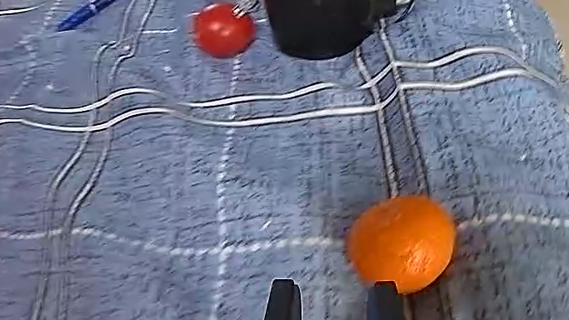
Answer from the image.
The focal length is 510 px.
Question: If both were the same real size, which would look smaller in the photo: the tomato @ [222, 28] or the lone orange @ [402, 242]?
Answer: The tomato

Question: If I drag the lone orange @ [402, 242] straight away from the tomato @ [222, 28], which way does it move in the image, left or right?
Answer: Right

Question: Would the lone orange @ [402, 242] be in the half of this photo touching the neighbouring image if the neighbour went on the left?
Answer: No

